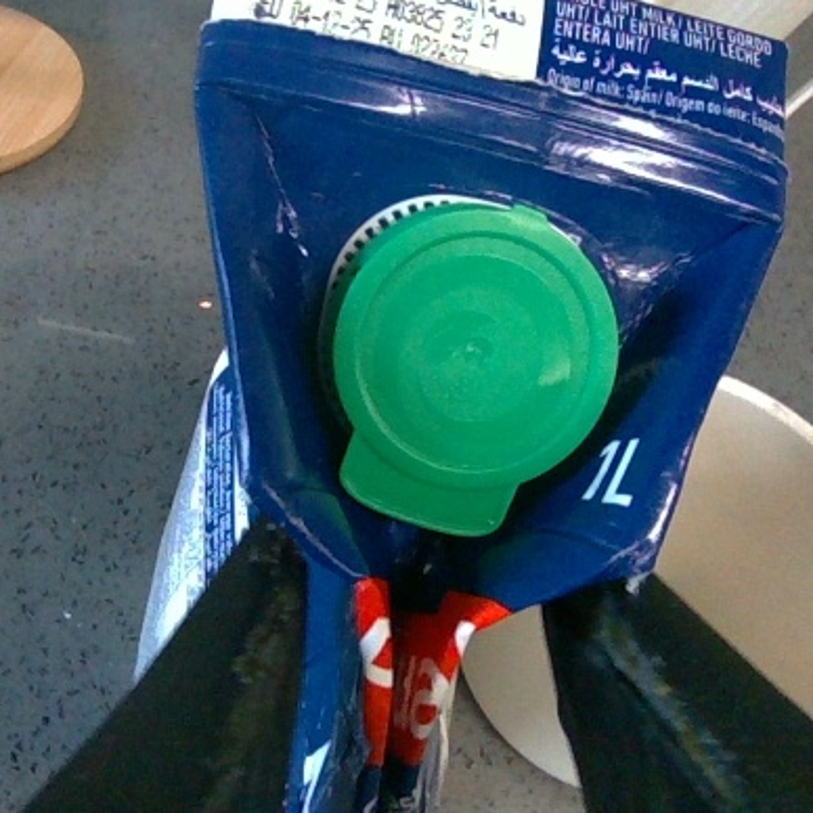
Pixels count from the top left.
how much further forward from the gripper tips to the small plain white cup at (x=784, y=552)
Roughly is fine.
9 centimeters.

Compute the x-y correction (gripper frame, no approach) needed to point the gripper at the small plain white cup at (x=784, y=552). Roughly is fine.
Right by 12 centimeters and down by 10 centimeters.

